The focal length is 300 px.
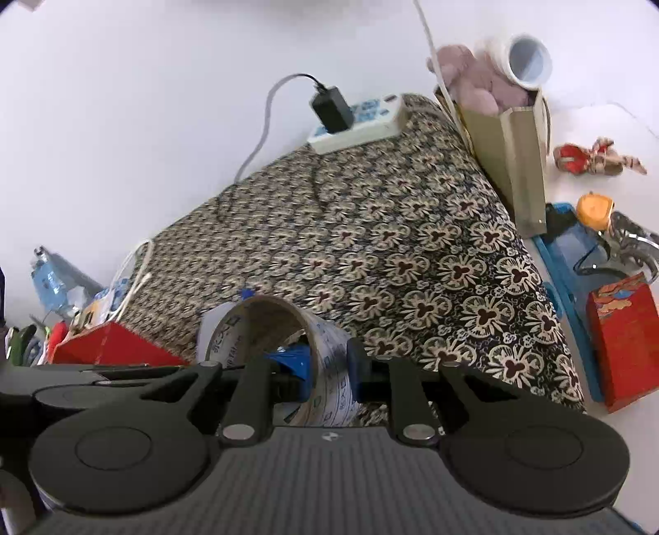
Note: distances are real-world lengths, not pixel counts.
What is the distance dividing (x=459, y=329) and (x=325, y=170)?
0.33m

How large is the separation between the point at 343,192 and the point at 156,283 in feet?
1.38

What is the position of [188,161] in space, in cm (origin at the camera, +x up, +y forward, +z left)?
(22.3, 56.8, 30.0)

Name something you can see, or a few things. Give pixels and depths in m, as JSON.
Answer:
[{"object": "blue tray", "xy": [564, 255], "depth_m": 0.319}, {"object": "paper bag", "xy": [515, 160], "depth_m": 0.285}]

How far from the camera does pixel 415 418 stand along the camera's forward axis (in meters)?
0.06

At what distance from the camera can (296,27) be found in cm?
38.6

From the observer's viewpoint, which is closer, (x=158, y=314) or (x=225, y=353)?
(x=225, y=353)

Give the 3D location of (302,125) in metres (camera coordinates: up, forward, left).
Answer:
(0.267, 0.532, 0.054)

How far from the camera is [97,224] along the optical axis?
0.67 m

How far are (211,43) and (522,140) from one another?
0.49 metres

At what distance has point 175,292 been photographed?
49.1 cm

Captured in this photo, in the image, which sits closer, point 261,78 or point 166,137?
point 261,78

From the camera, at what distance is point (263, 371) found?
0.08 m

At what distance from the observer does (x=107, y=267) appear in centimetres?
80.2

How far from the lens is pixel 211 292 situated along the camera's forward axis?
434 mm

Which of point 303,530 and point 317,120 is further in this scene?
point 317,120

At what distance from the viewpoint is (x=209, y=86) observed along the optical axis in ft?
1.49

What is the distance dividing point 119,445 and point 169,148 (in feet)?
2.10
